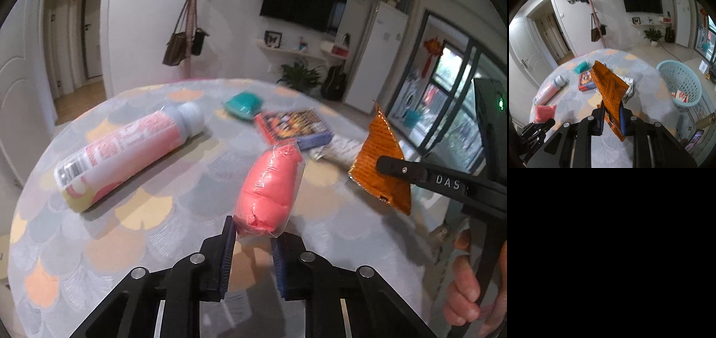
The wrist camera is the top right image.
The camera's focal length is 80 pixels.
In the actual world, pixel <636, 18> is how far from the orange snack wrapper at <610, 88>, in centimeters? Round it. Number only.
191
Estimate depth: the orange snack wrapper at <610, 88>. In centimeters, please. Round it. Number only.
11
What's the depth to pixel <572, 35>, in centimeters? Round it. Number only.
126
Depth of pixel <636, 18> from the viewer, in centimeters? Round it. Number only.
123
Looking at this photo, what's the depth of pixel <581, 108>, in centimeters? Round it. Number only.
18
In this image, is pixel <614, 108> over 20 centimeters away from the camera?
No
